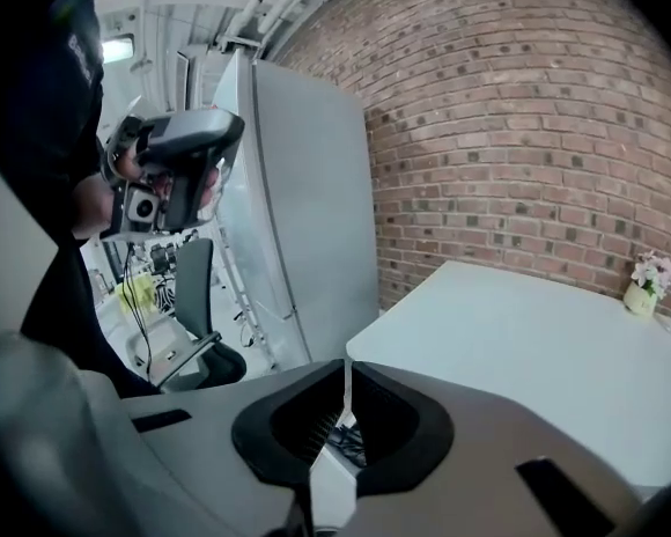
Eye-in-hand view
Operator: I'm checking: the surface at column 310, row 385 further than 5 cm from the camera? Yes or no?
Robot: yes
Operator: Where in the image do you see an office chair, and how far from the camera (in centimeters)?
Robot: column 196, row 313, 54.8 cm
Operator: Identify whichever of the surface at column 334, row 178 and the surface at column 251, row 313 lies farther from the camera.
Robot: The surface at column 251, row 313 is the more distant one.
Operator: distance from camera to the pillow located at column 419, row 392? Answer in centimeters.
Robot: I can't find the pillow in this picture.
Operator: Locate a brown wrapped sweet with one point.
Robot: I can't spot any brown wrapped sweet.
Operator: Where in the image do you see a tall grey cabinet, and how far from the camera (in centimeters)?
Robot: column 307, row 208, 54.1 cm
